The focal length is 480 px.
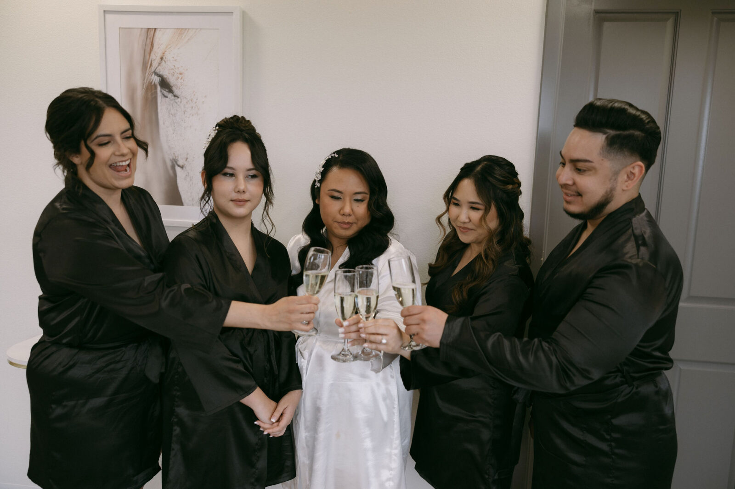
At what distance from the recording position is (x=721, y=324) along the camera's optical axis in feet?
7.18

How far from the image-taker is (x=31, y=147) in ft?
8.22

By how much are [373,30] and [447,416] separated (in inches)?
67.5

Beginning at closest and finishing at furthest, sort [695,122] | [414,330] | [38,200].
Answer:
[414,330] < [695,122] < [38,200]

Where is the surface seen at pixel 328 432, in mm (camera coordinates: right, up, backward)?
(-148, -717, -1813)

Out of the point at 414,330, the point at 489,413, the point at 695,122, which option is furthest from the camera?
the point at 695,122

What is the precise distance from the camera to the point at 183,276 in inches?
64.7

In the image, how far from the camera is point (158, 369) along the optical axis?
174 cm

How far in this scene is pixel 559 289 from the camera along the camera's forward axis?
1536mm

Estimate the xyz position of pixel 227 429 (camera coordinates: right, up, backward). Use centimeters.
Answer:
(-49, -65, -168)

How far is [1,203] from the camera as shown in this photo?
2.56 metres

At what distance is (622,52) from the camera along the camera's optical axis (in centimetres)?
207

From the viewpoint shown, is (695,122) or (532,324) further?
(695,122)

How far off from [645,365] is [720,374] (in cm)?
110

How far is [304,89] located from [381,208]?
0.76 metres

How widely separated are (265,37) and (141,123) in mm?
750

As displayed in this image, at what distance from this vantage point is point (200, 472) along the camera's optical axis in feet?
5.48

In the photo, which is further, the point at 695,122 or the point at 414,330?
the point at 695,122

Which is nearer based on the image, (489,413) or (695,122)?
(489,413)

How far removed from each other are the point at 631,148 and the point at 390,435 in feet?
4.25

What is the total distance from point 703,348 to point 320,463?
1.81 m

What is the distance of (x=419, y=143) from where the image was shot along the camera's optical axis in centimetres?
226

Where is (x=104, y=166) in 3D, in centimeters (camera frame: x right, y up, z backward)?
(-91, 27, -164)
